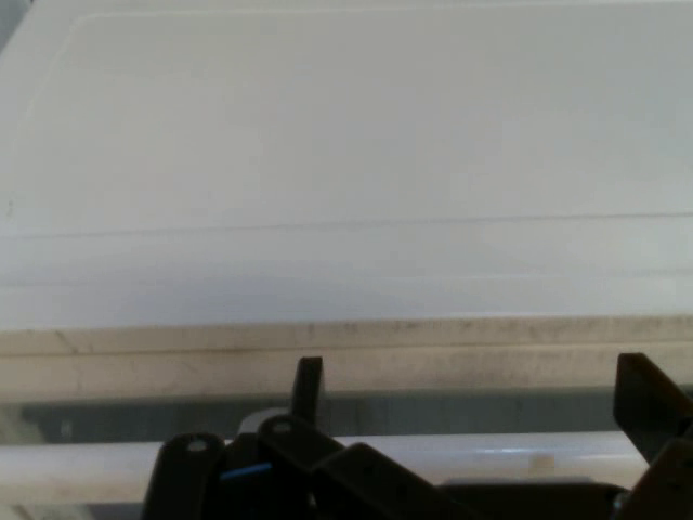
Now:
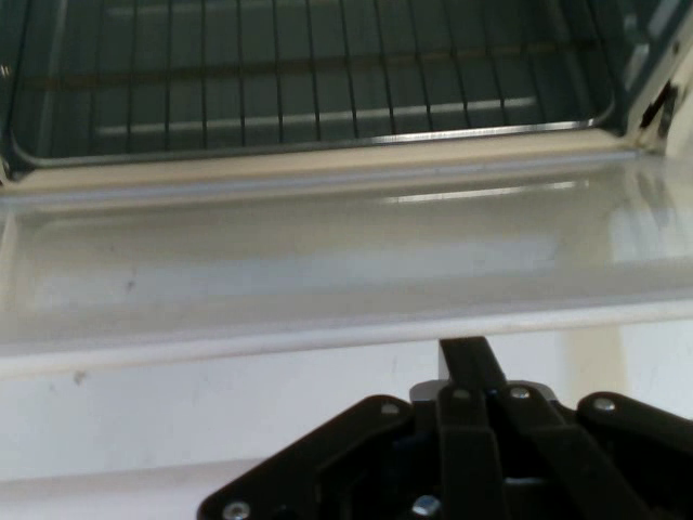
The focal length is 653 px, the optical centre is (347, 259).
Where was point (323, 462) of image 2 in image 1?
on the gripper
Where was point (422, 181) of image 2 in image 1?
out of view
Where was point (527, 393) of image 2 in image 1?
on the gripper
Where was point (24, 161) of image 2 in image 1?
out of view
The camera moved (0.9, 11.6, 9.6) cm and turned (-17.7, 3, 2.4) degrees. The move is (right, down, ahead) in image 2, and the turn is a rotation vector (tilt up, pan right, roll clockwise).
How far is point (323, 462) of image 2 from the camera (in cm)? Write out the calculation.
In image 1: it moves with the camera, so can't triangulate
Depth ≈ 11.6 cm
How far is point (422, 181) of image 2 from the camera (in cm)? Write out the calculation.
In image 1: out of view, so can't triangulate
Depth ≈ 39.2 cm
